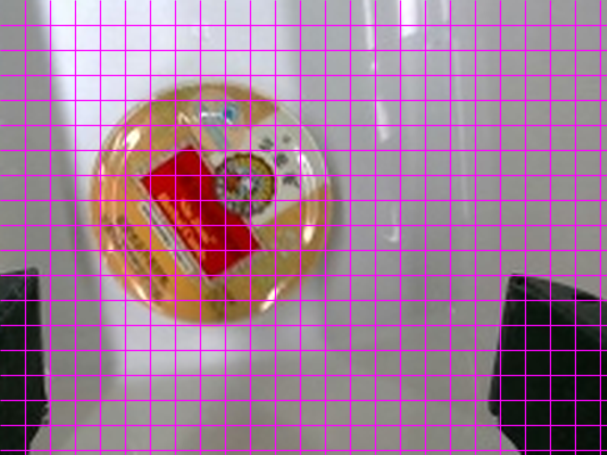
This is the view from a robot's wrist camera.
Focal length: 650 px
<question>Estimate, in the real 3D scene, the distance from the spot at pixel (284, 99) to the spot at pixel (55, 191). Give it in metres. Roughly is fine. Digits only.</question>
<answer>0.08</answer>
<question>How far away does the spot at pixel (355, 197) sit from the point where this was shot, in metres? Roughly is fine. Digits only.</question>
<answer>0.22</answer>
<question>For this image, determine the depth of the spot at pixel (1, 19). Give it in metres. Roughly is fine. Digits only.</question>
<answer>0.19</answer>
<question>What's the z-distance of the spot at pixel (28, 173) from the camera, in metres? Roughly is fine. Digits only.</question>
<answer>0.20</answer>
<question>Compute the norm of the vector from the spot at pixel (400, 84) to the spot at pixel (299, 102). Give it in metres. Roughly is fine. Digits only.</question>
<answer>0.03</answer>
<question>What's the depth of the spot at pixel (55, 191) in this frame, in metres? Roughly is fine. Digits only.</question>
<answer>0.20</answer>
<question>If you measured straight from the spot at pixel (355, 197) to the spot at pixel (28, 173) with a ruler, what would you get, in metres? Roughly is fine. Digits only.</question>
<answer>0.11</answer>
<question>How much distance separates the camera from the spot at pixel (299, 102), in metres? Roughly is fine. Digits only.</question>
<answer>0.21</answer>
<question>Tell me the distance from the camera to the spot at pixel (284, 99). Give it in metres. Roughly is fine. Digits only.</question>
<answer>0.21</answer>
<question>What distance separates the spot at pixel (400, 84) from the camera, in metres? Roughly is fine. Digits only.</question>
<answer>0.22</answer>
